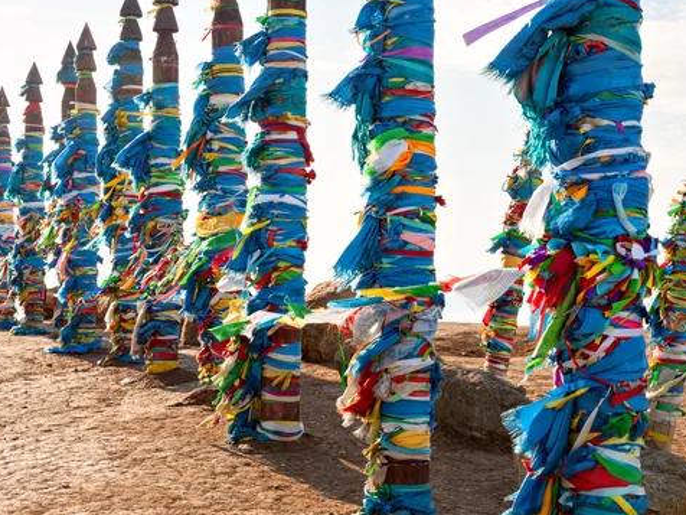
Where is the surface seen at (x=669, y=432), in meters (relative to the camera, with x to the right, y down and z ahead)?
(3.43, 1.83, 8.82)

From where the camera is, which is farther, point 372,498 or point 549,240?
point 372,498

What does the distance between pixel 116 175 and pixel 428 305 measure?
30.9 feet

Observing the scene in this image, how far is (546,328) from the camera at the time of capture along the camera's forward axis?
160 inches

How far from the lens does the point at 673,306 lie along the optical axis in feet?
29.7

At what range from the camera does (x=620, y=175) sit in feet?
13.1

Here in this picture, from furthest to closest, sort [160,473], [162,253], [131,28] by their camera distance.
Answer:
[131,28] > [162,253] > [160,473]

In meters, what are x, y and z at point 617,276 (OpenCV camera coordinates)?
(1.29, 0.09, 3.94)

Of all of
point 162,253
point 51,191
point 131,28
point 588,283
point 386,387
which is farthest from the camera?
point 51,191

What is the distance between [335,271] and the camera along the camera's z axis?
19.4ft

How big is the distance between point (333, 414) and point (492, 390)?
1.74 metres

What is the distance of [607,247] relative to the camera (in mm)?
3946

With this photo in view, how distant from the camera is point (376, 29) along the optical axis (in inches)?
238

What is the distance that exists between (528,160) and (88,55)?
923 cm

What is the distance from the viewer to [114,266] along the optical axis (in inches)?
539

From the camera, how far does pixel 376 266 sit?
231 inches

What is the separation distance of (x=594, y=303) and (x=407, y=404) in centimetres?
206

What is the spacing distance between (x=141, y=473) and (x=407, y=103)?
12.5 ft

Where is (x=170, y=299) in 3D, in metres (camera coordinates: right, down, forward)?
(-2.22, 0.54, 10.89)

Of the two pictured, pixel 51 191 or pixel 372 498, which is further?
pixel 51 191

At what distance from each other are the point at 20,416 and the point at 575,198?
7.84 m

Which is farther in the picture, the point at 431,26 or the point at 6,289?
the point at 6,289

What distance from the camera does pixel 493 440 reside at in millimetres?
8525
